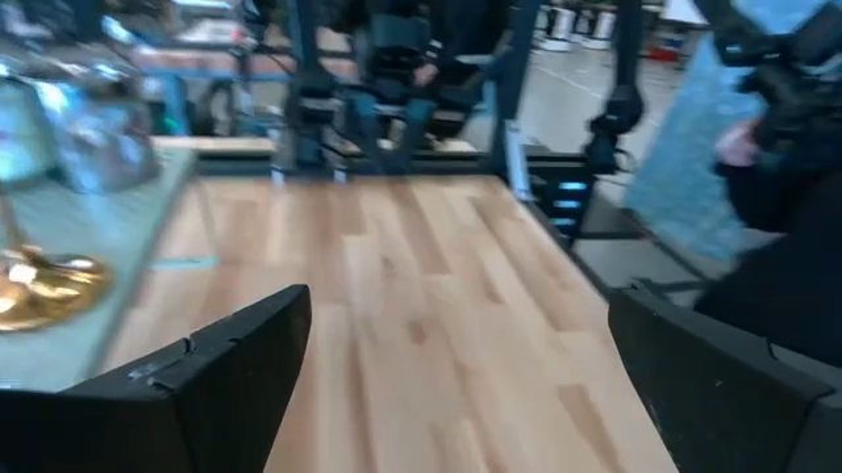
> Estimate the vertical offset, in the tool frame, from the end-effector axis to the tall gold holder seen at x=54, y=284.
down: 2.0 inches
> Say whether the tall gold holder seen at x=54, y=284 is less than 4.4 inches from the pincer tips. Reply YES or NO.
NO
